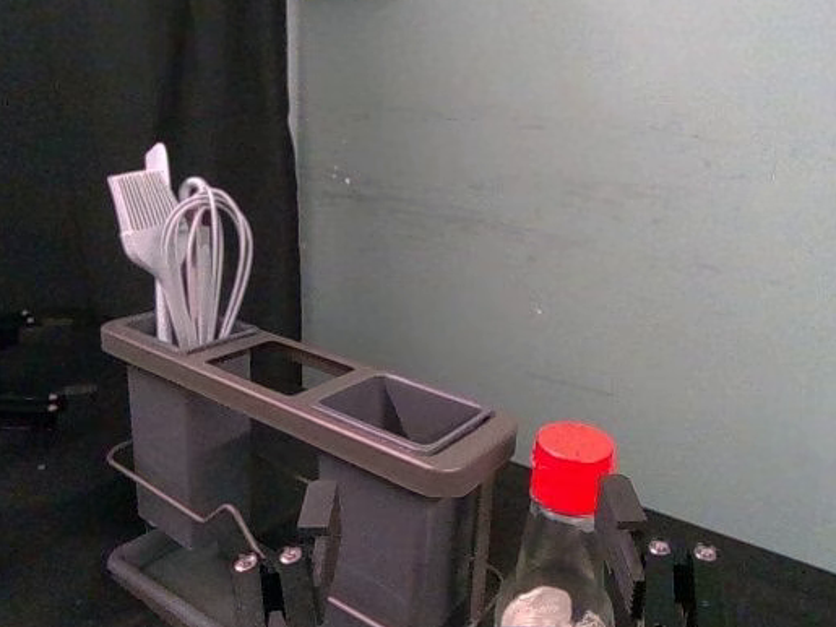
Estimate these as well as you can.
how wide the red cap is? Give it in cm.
2.8 cm.
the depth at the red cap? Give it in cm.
22.7 cm.
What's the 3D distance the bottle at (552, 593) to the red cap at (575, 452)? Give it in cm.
5.4 cm.
